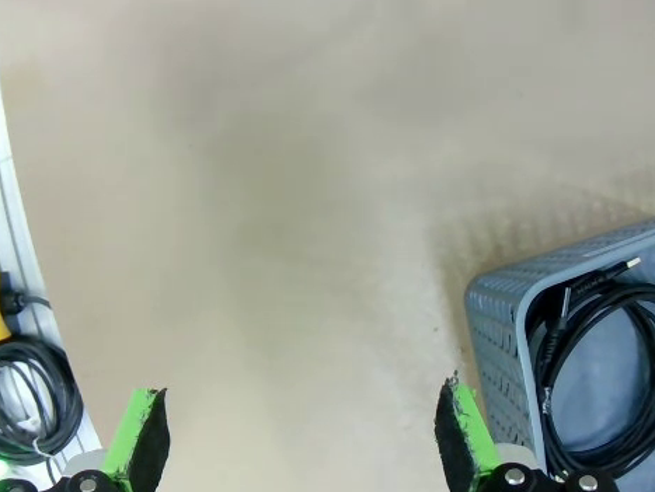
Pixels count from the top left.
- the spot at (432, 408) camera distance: 36.4 centimeters
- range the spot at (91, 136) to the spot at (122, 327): 14.7 centimeters
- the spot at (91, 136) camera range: 34.9 centimeters
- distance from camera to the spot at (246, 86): 35.1 centimeters
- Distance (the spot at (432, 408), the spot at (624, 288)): 17.1 centimeters
